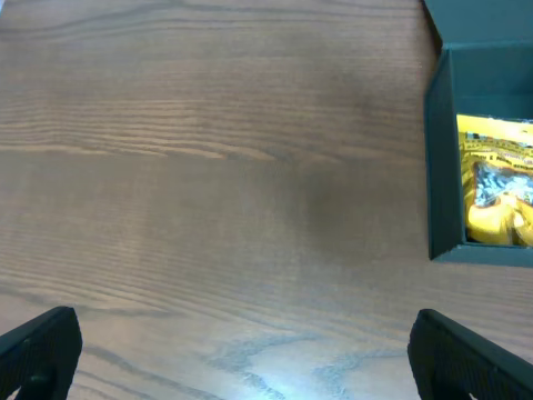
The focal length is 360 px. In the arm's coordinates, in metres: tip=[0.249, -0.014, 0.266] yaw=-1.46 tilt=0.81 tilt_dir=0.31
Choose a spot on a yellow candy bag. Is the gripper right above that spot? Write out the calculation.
Yellow candy bag: at (525, 156)
Where the gripper would land: (299, 326)
Error right in the image: about 0.207 m
Error up in the image: about 0.141 m
Image right, in the arm's axes = (cos(yaw), sin(yaw)) = (cos(-1.46), sin(-1.46)) = (0.111, -0.994)
Image up, in the arm's axes = (-sin(yaw), cos(yaw)) = (0.994, 0.111)
Move = error right * image right + error up * image up = 0.207 * (0.111, -0.994) + 0.141 * (0.994, 0.111) = (0.163, -0.190) m
Goal = tip + move = (0.249, -0.014) + (0.163, -0.190) = (0.412, -0.204) m
Distance to move = sqrt(0.163^2 + (-0.190)^2) = 0.250 m
Lined up (within 0.02 m)? 0.250 >= 0.02, so no
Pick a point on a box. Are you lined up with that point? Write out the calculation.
Box: at (513, 72)
Where the gripper would land: (299, 326)
Error right in the image: about 0.215 m
Error up in the image: about 0.227 m
Image right, in the arm's axes = (cos(yaw), sin(yaw)) = (cos(-1.46), sin(-1.46)) = (0.111, -0.994)
Image up, in the arm's axes = (-sin(yaw), cos(yaw)) = (0.994, 0.111)
Move = error right * image right + error up * image up = 0.215 * (0.111, -0.994) + 0.227 * (0.994, 0.111) = (0.250, -0.189) m
Goal = tip + move = (0.249, -0.014) + (0.250, -0.189) = (0.499, -0.203) m
Distance to move = sqrt(0.250^2 + (-0.189)^2) = 0.313 m
Lined up (within 0.02 m)? 0.313 >= 0.02, so no
